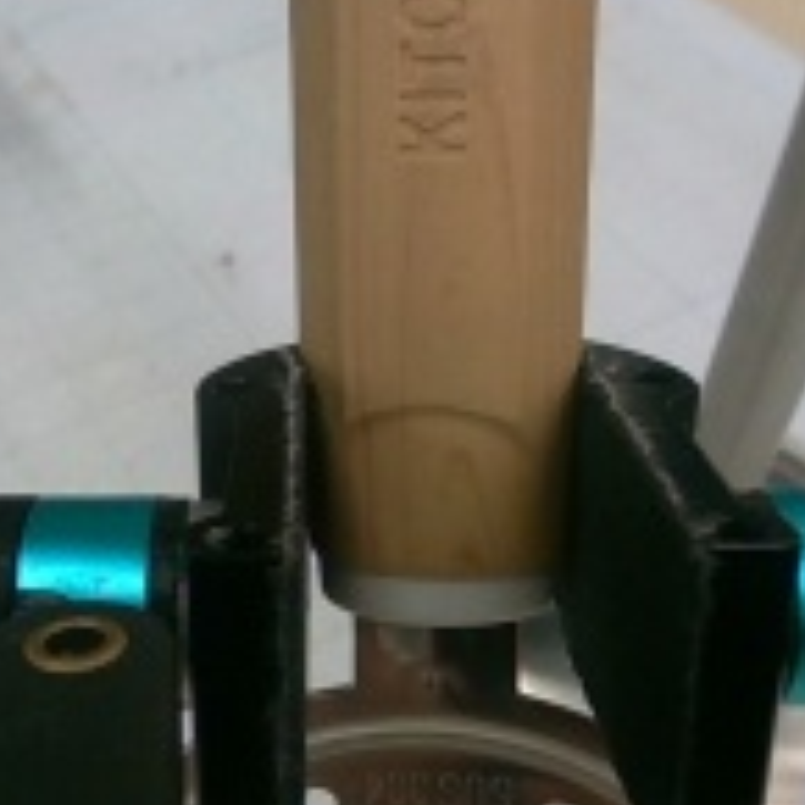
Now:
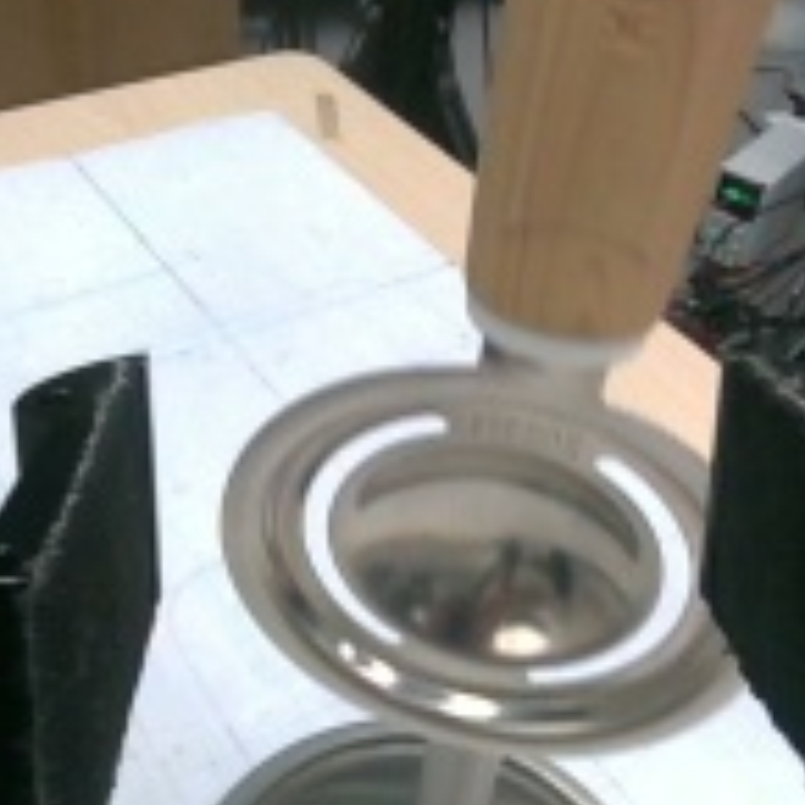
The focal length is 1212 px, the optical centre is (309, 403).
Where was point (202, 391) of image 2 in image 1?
hidden
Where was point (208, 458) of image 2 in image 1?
hidden
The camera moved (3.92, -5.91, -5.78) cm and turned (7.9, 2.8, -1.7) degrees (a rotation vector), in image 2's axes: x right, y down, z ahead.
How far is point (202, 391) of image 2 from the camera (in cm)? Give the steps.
In image 1: hidden, so can't triangulate
Depth ≈ 54.0 cm
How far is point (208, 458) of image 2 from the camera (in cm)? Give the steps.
In image 1: hidden, so can't triangulate
Depth ≈ 50.8 cm
